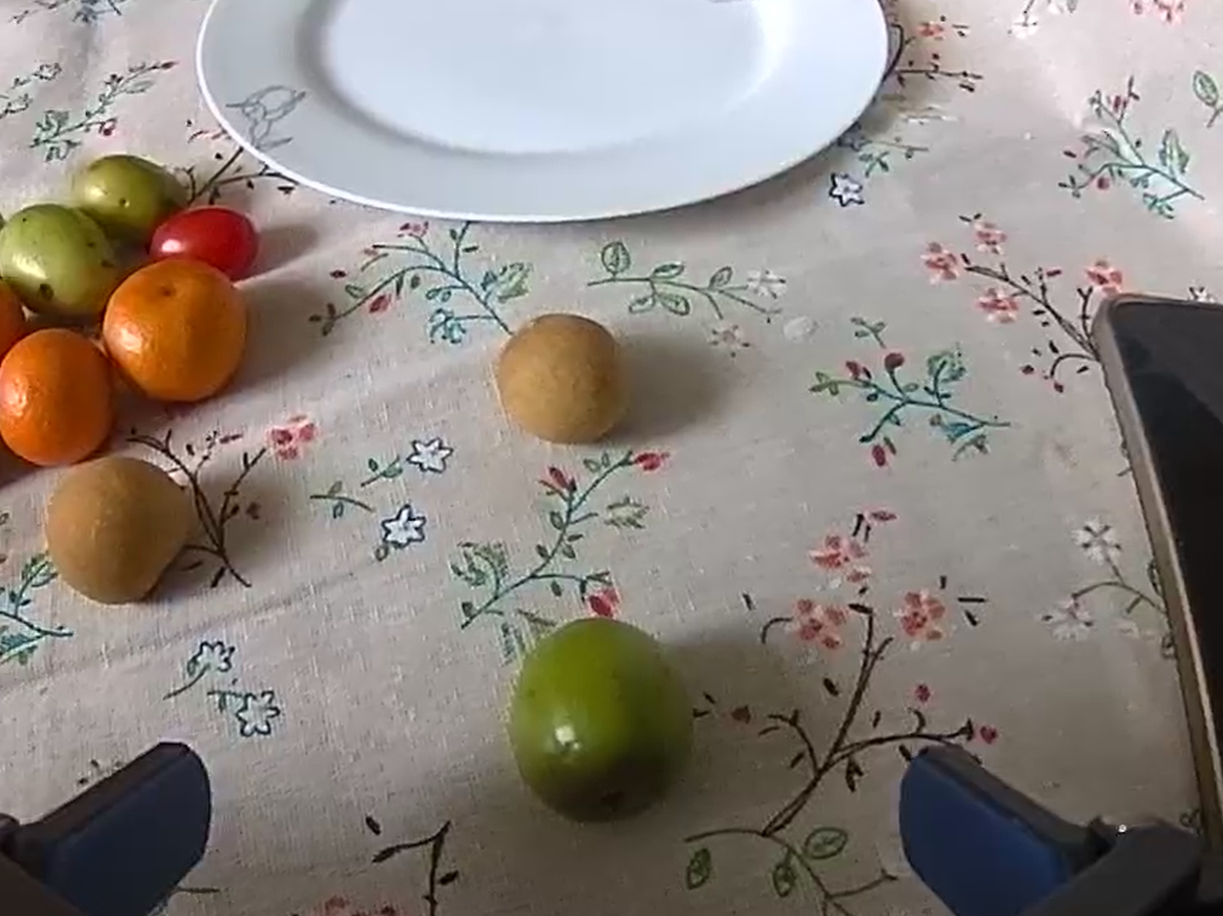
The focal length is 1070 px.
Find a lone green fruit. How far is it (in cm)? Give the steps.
Position in the image: (601, 718)
Endpoints: (565, 623), (629, 813)
Size in pixels = √((629 - 565)² + (813 - 623)²) = 200 px
True size ≈ 3.2 cm
Distance = focal length × true size / size in pixels = 1070 × 3.2 / 200 = 17.1 cm
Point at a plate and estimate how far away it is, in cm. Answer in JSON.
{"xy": [284, 33], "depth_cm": 29.5}
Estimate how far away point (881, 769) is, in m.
0.180
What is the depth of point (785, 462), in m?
0.216
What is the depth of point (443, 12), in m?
0.307
